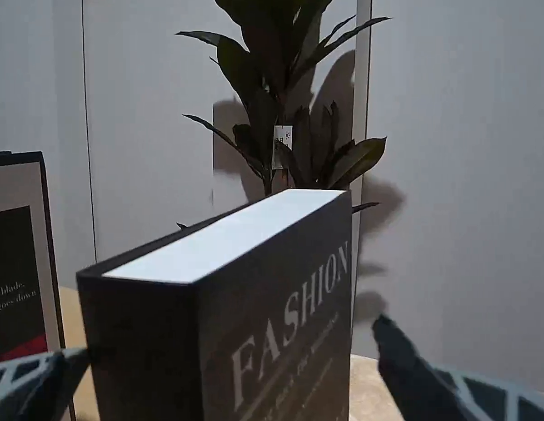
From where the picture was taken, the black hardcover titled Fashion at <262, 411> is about 0.14 m away.
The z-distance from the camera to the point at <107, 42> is 1.90 m.
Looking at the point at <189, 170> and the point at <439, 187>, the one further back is the point at <189, 170>.
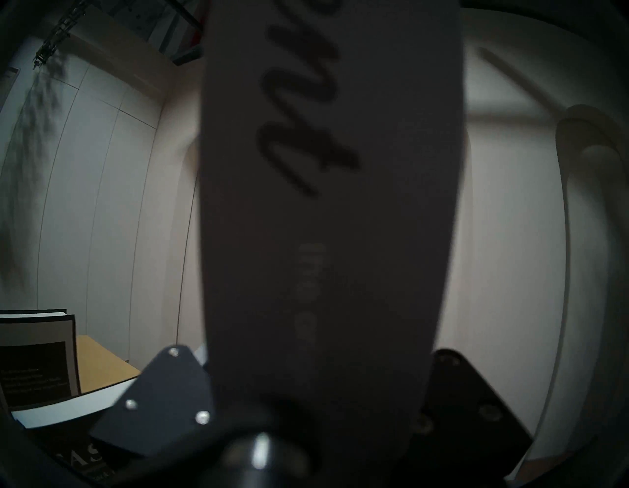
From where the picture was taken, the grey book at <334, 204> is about 0.05 m away.
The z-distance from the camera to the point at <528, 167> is 1.04 m.
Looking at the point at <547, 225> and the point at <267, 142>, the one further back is the point at <547, 225>.
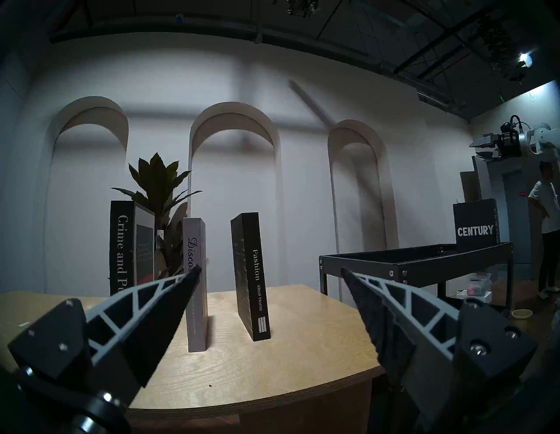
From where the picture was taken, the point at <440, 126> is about 3.06 m away.
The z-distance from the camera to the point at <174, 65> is 1.73 m.
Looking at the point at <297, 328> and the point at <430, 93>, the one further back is the point at <430, 93>.
